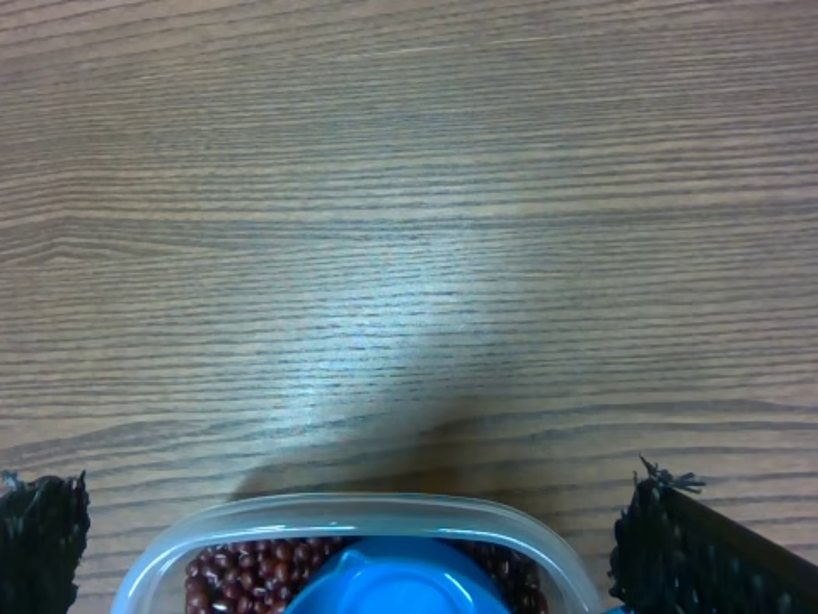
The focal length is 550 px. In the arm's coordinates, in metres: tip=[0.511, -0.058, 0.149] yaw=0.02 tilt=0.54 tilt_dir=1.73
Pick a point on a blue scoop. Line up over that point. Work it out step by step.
Blue scoop: at (392, 573)
Going straight down, the gripper lands at: (390, 419)
Offset right in the image ~ 0.003 m
Offset up in the image ~ -0.038 m
Image right, in the arm's axes = (cos(yaw), sin(yaw)) = (cos(0.02), sin(0.02)) = (1.000, 0.020)
Image up, in the arm's axes = (-sin(yaw), cos(yaw)) = (-0.020, 1.000)
Move = offset right * image right + offset up * image up = 0.003 * (1.000, 0.020) + (-0.038) * (-0.020, 1.000) = (0.004, -0.038) m
Goal = tip + move = (0.511, -0.058) + (0.004, -0.038) = (0.515, -0.096) m
Distance to move = sqrt(0.004**2 + (-0.038)**2) = 0.038 m
Lined up before moving (within 0.02 m)? 0.038 >= 0.02, so no
